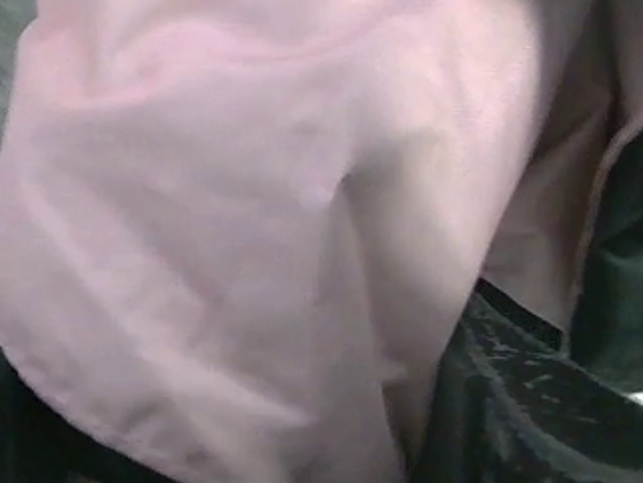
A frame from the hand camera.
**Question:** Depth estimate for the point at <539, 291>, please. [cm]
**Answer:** 12.1 cm

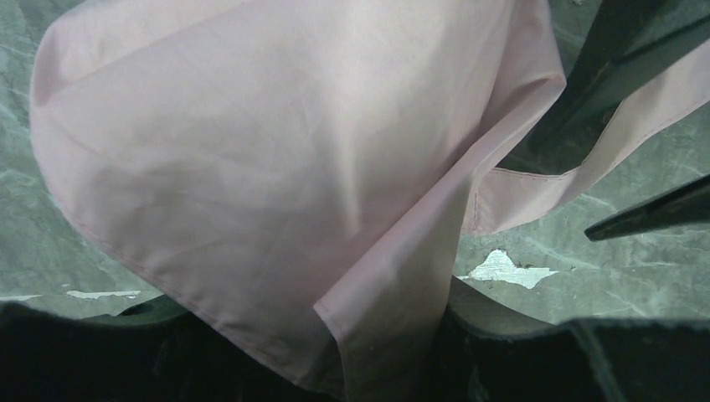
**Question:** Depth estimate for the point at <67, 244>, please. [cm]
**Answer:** 14.8 cm

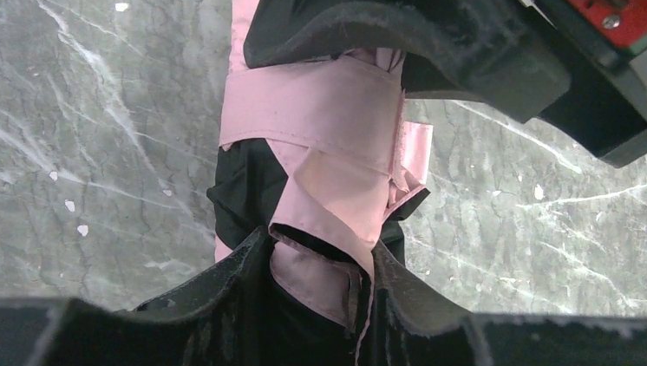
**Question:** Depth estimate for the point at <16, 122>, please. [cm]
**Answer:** 14.8 cm

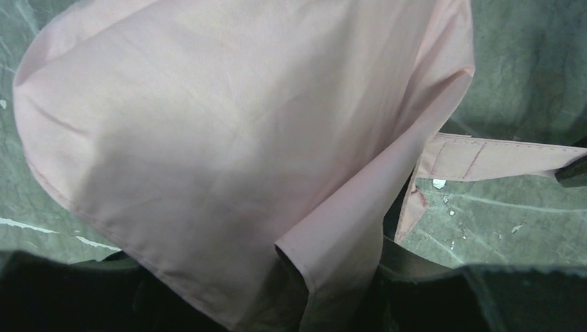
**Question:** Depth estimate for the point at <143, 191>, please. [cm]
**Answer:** 6.0 cm

